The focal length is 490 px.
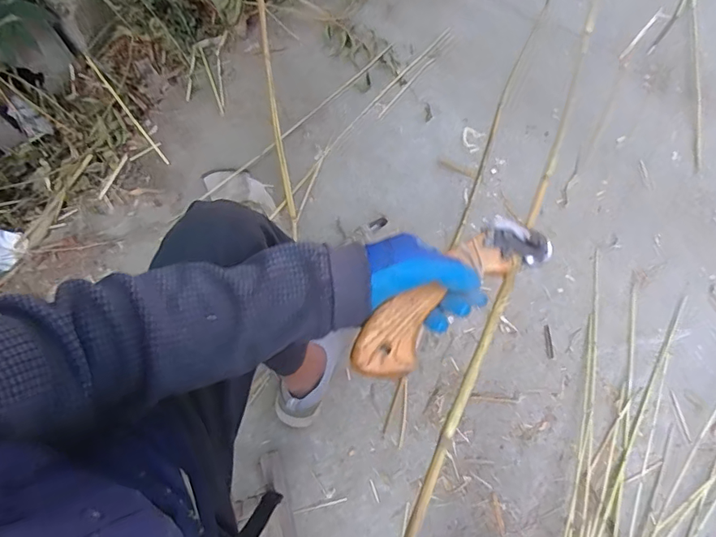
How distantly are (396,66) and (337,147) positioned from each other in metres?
0.247

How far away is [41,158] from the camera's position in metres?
0.974

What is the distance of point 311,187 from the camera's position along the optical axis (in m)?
1.008

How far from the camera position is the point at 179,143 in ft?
3.420

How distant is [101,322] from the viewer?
1.138 feet

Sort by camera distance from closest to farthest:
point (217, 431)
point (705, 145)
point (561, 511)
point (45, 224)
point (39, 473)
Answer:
point (39, 473) → point (217, 431) → point (561, 511) → point (45, 224) → point (705, 145)

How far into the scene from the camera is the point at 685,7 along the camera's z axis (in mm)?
1167

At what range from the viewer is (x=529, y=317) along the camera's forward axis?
0.946m

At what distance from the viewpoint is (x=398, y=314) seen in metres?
0.409

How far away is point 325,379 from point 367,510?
0.240 m

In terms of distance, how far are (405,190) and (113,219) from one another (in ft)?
1.981

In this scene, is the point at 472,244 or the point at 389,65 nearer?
the point at 472,244

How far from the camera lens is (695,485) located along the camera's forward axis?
835 millimetres

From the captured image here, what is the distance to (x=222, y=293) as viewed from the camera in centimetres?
37.6

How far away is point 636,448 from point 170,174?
104.0 cm

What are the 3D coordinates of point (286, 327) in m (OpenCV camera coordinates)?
(-0.057, 0.047, 0.393)

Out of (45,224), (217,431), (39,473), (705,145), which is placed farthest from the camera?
(705,145)

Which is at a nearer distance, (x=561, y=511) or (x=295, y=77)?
(x=561, y=511)

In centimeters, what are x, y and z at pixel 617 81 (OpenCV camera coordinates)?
(59.3, -42.8, 111.5)

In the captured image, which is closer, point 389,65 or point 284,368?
point 284,368

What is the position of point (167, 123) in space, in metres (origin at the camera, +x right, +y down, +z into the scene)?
(-0.411, -0.313, 1.052)

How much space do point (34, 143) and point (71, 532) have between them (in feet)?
3.165

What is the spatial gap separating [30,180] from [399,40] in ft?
2.761
